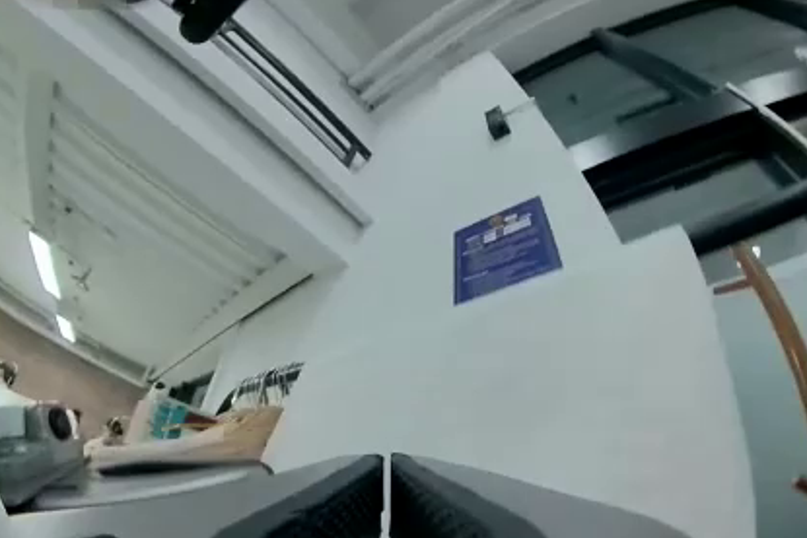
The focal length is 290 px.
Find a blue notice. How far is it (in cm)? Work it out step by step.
Position in the image: (510, 245)
Edge pixels: (455, 265), (550, 232)
Size in pixels = sqrt((550 - 455)**2 + (265 - 232)**2) = 101 px
Actual size ~ 28.7 cm
Depth = focal length * actual size / size in pixels = 290 * 28.7 / 101 = 82.4 cm
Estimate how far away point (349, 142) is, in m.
2.176
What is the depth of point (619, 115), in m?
1.338
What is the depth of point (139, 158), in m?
1.291
